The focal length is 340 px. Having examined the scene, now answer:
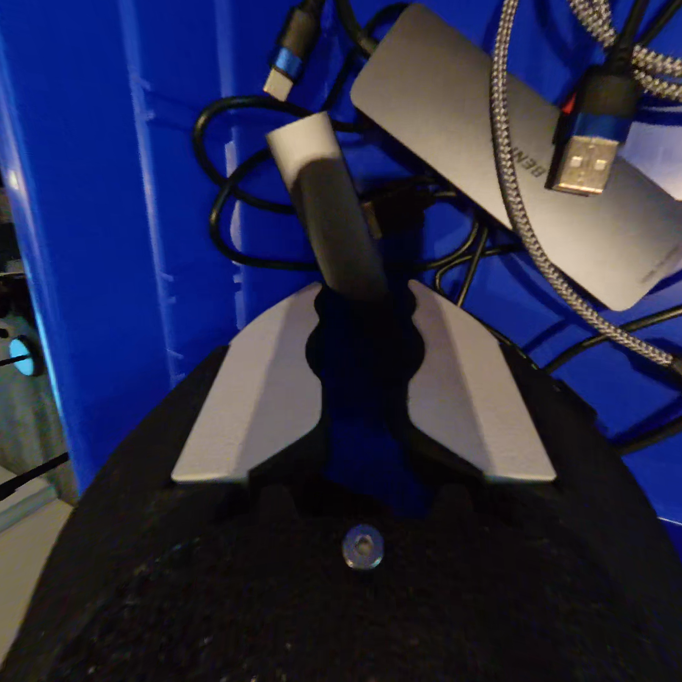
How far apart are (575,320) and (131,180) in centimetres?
14.4

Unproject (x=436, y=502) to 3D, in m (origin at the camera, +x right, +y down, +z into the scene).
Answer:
(0.018, 0.029, 0.063)

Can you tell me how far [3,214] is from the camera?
1.731 metres

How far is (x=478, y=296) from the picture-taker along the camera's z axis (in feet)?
0.432

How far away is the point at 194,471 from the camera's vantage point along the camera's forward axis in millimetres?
68

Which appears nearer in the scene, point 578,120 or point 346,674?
point 346,674

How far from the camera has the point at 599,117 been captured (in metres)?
0.077

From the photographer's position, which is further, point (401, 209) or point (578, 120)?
point (401, 209)

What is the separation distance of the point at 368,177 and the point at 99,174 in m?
0.091

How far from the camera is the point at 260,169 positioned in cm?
11.2

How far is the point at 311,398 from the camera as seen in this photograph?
81 millimetres

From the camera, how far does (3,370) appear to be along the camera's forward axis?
232.8 centimetres

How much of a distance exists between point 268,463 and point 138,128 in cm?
8.4

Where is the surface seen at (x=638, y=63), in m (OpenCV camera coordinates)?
(0.076, -0.071, 0.076)

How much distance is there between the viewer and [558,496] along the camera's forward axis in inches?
2.37

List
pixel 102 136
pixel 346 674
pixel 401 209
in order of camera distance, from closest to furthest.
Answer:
1. pixel 346 674
2. pixel 102 136
3. pixel 401 209

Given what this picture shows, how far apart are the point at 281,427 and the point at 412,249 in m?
0.094

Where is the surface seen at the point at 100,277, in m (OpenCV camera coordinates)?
(-0.057, -0.016, 0.085)

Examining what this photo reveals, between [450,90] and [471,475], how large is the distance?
104 mm

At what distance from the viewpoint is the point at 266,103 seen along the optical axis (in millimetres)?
99

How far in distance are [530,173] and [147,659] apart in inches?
4.95

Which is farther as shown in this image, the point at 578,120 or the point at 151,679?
the point at 578,120

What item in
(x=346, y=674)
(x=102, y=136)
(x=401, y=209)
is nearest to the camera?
(x=346, y=674)
